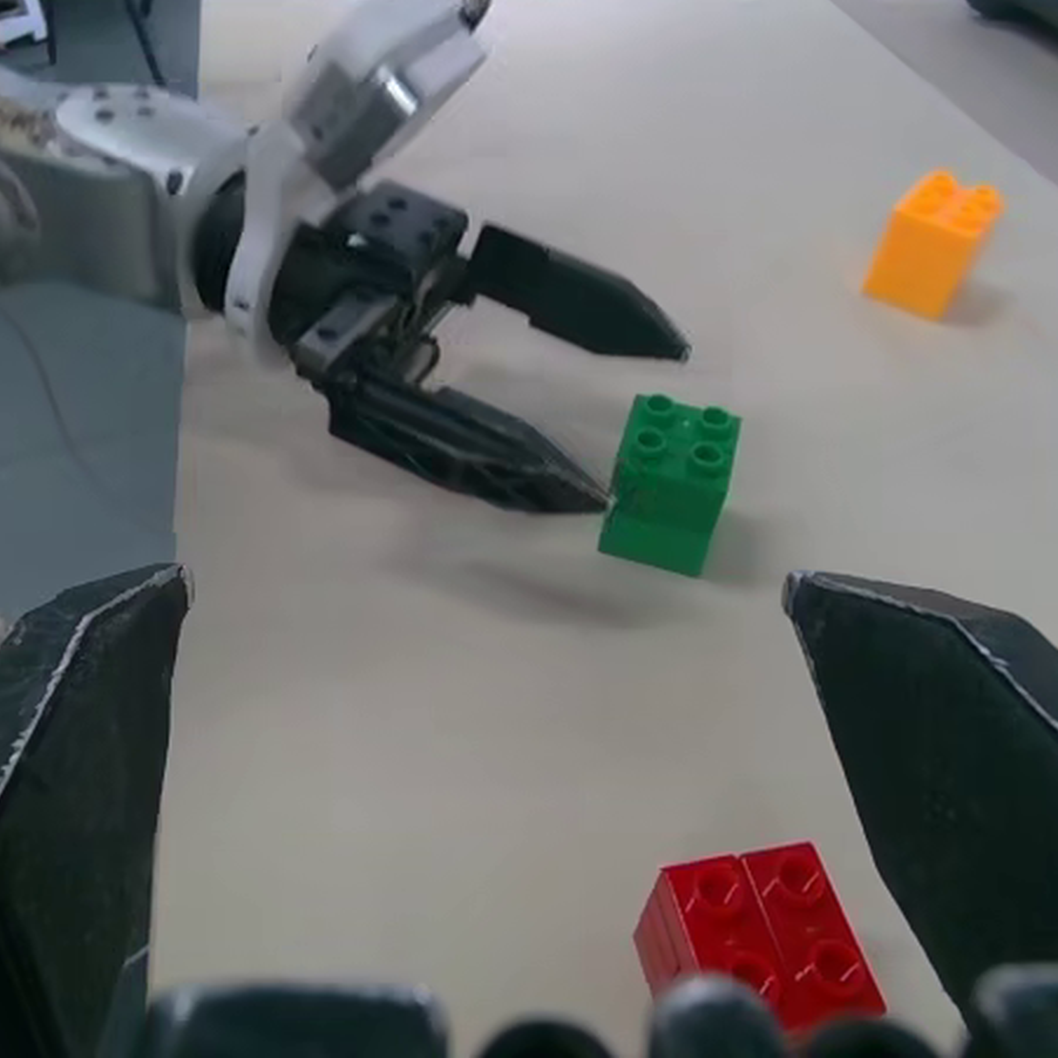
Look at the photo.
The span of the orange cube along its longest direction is 1.9 in.
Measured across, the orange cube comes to 1.2 in.
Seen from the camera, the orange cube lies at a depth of 12.9 in.
